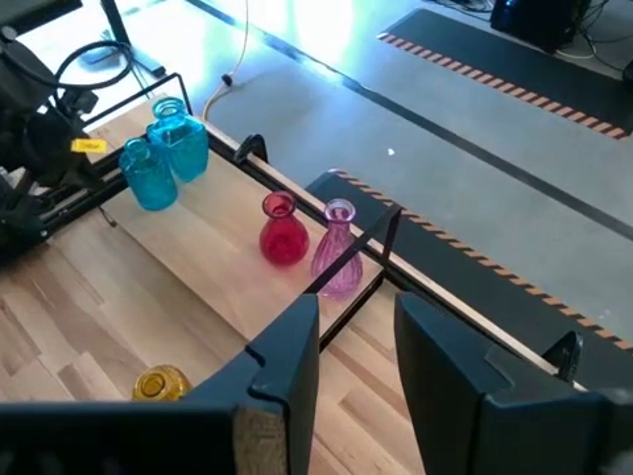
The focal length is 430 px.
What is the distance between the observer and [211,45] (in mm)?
2631

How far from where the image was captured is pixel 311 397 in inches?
3.46

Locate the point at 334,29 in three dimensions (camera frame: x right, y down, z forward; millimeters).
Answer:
(114, -1320, 2715)

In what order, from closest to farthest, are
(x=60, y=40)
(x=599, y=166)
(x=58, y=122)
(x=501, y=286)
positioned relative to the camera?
(x=58, y=122) < (x=501, y=286) < (x=599, y=166) < (x=60, y=40)

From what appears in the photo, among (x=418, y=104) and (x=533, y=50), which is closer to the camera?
(x=418, y=104)

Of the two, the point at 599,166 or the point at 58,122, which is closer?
the point at 58,122

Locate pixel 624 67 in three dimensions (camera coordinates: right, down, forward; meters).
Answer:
(1.749, -0.963, 2.403)

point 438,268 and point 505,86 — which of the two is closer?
point 438,268

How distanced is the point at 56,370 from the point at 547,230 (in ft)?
5.824

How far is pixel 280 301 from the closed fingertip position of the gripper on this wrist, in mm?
466

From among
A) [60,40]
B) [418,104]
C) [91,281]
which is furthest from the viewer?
[60,40]

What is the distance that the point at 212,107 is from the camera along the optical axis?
2.268 meters

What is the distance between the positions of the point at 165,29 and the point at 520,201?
2.387m

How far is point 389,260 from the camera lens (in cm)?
62.3

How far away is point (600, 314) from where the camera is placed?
60.03 inches

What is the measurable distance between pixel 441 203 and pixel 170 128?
4.711 ft

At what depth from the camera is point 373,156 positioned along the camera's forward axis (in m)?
2.037

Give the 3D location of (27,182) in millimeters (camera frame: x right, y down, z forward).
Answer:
(-332, -63, 489)

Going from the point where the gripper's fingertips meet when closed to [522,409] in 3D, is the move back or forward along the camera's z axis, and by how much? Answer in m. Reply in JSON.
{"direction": "back", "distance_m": 0.057}

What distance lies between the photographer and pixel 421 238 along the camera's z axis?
5.647ft

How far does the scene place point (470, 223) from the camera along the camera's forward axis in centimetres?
178.7

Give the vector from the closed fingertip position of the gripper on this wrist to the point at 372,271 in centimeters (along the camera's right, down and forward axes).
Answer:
(6.6, 2.8, 48.1)

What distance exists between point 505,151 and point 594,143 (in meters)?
0.448

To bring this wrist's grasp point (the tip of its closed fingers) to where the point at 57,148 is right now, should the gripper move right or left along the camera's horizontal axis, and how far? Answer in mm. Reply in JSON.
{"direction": "left", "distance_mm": 289}

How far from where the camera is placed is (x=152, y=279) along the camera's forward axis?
2.095 feet

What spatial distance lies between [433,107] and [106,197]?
1903mm

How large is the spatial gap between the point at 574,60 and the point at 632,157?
0.812 metres
